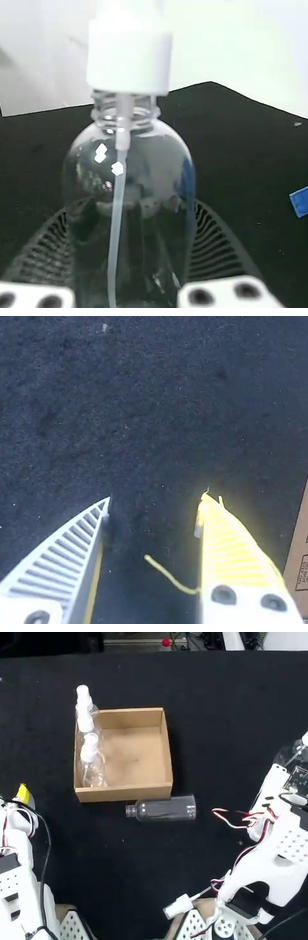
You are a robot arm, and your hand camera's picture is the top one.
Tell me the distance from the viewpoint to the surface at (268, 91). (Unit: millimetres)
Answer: Maybe 454 mm.
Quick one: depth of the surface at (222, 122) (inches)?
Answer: The depth is 12.4 in.
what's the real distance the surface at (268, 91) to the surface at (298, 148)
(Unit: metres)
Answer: Close to 0.204 m.
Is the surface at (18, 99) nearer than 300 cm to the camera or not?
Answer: yes
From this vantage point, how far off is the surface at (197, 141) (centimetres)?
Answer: About 27.9 cm.
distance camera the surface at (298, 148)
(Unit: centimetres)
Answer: 27.6 cm.
